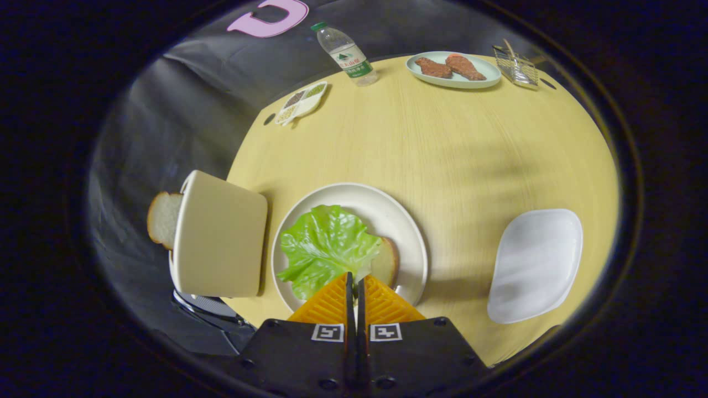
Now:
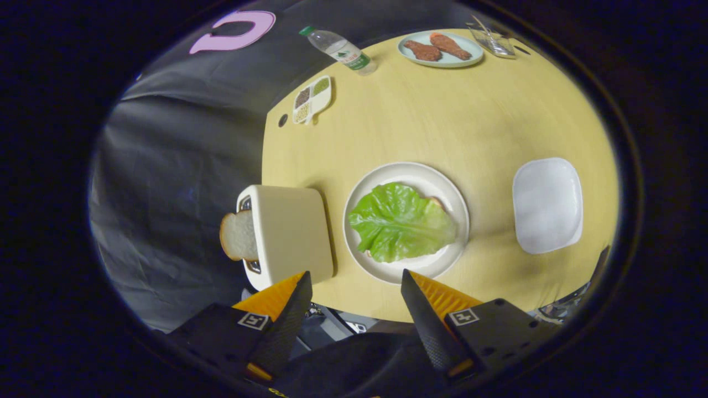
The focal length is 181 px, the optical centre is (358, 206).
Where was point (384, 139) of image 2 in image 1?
[352, 154]
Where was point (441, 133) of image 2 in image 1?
[420, 158]
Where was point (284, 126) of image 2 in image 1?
[267, 125]
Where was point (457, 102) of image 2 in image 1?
[452, 126]
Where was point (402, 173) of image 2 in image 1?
[355, 197]
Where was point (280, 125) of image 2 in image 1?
[265, 123]
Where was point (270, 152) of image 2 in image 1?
[245, 148]
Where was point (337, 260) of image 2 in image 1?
[265, 279]
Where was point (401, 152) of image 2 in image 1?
[366, 172]
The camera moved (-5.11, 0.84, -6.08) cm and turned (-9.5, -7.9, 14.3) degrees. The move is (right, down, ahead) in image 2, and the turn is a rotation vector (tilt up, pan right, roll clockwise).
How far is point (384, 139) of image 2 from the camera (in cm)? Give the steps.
In image 1: (352, 154)
Lens distortion: too large to triangulate
Depth by eye ≈ 32.3 cm
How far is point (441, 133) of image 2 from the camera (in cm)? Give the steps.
In image 1: (420, 158)
Lens distortion: too large to triangulate
Depth by eye ≈ 25.9 cm
